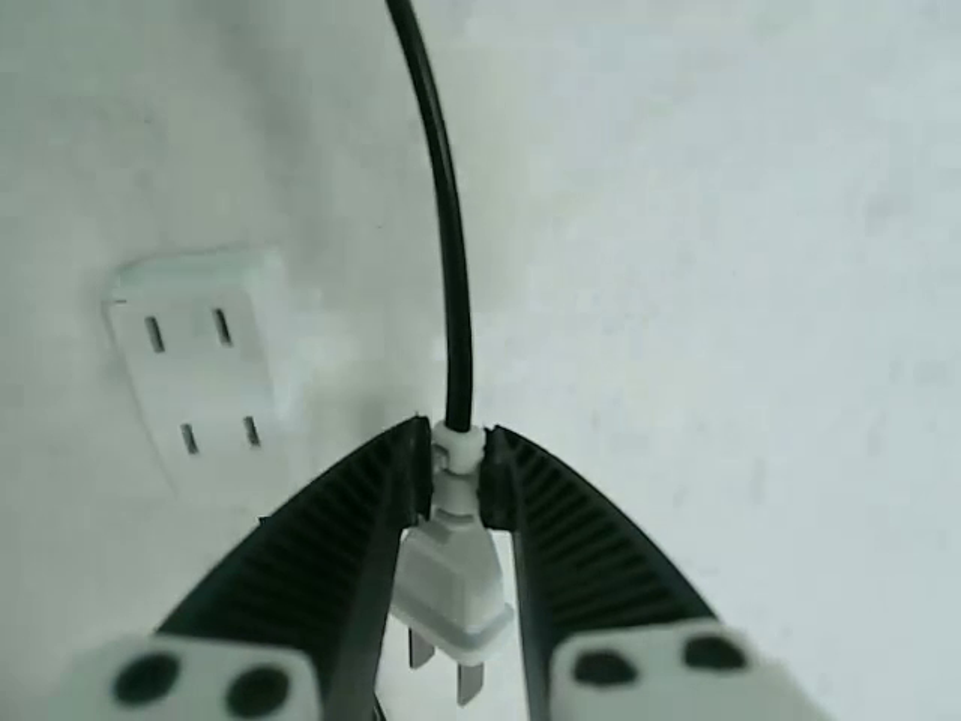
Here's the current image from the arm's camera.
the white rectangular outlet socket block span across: 3.6cm
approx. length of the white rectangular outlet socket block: 5.8cm
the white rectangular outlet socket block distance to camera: 14.8cm
